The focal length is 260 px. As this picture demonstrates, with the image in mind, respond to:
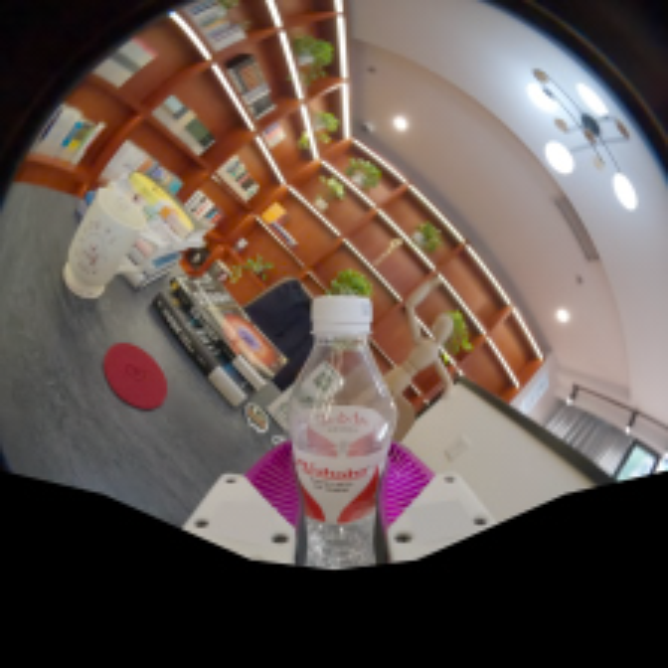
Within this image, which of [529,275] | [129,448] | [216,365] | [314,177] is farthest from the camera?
[314,177]

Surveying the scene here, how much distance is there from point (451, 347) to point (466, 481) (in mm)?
1694

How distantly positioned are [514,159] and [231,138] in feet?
6.38

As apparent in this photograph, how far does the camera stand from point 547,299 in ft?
5.76

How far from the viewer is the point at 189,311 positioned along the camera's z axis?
1.207 feet

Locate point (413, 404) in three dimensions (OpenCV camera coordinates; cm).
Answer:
(76.0, 69.1, 240.5)

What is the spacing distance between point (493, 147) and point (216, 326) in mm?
1930

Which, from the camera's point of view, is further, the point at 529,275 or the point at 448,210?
the point at 448,210

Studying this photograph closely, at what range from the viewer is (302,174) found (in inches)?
86.54

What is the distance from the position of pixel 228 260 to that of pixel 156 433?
2.63m

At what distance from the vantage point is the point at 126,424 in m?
0.17

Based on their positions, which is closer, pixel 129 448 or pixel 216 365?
pixel 129 448

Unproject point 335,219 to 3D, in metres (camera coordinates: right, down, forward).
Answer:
(0.005, -1.094, 2.344)

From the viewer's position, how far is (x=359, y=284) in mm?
2192

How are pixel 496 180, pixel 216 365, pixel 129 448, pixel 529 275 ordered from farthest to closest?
1. pixel 529 275
2. pixel 496 180
3. pixel 216 365
4. pixel 129 448

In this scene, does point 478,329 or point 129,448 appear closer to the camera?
point 129,448

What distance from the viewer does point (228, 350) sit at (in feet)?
1.24

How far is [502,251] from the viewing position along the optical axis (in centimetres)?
196.1

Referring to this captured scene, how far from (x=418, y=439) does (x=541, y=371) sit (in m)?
1.95

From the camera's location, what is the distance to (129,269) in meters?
0.29

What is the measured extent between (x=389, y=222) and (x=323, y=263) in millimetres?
726

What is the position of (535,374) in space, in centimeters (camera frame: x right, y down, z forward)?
(203.8, 41.9, 203.8)

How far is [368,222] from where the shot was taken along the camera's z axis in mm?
2294
